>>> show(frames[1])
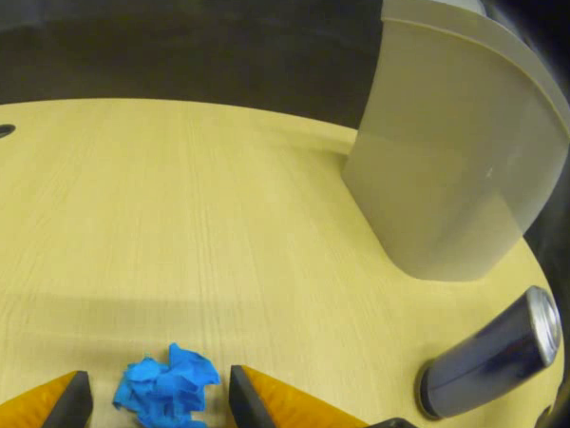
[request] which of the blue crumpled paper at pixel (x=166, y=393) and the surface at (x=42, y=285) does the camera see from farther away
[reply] the surface at (x=42, y=285)
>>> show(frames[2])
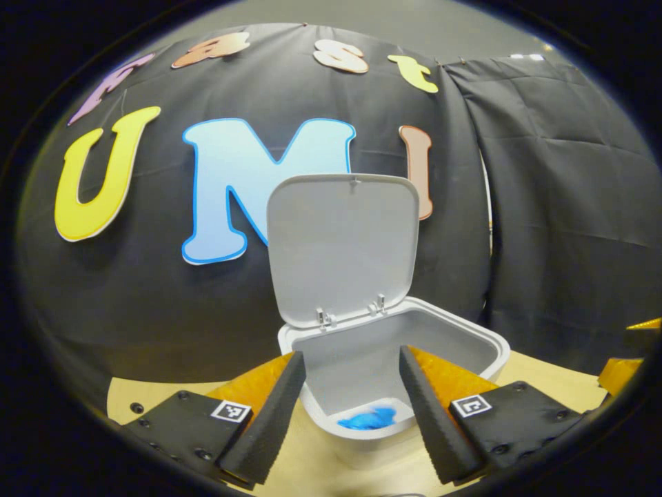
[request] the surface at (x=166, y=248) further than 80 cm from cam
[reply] no
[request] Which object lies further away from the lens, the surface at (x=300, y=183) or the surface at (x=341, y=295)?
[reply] the surface at (x=341, y=295)
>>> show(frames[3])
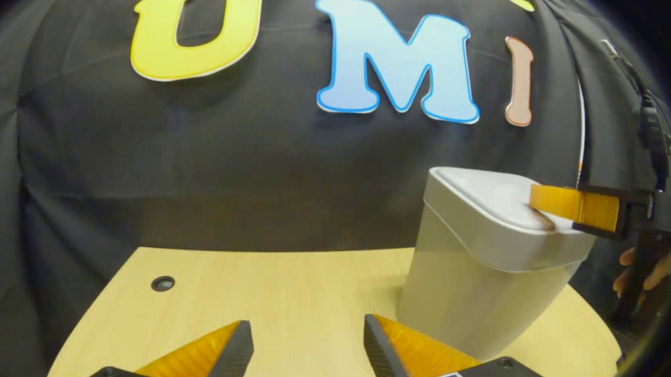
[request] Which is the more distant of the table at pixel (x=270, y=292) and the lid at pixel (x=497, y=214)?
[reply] the table
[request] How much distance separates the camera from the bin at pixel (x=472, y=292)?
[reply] 23.2 cm
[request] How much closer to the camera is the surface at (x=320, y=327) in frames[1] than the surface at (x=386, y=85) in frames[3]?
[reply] 30.4 cm
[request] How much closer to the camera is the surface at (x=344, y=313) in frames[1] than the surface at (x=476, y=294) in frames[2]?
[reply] 49.0 cm
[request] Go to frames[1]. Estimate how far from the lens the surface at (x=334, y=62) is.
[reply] 49.0 cm
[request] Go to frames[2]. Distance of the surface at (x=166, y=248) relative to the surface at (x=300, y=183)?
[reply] 29.7 cm
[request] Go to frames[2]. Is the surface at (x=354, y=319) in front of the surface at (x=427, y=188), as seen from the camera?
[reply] yes
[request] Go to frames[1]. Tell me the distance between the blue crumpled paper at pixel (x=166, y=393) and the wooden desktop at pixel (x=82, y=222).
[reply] 16.4 cm
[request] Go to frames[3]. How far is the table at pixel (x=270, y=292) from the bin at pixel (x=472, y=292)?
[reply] 37.7 cm
